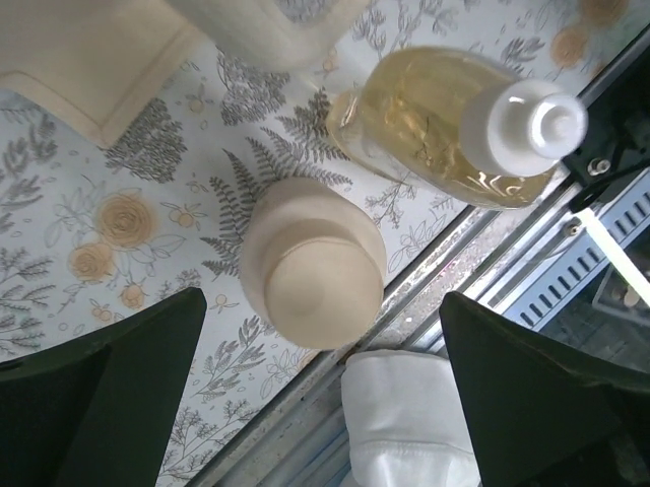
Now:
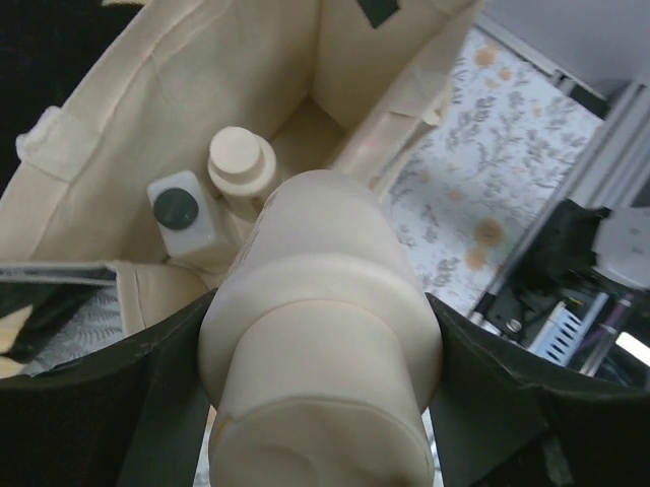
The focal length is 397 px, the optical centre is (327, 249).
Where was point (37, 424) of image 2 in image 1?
on the gripper
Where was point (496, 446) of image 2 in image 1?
on the gripper
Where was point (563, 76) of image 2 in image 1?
out of view
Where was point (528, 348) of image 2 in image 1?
[602, 205]
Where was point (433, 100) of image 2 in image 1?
out of view
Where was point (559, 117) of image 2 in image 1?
out of view
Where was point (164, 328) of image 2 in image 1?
on the gripper
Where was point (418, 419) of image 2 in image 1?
moved
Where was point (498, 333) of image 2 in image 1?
[565, 177]
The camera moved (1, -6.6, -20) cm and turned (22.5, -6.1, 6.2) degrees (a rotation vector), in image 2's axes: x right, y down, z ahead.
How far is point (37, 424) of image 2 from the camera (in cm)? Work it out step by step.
Match in image 1: it moves with the camera, so can't triangulate
Depth ≈ 5.4 cm
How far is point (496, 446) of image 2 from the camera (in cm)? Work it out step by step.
Match in image 1: it moves with the camera, so can't triangulate
Depth ≈ 7.6 cm
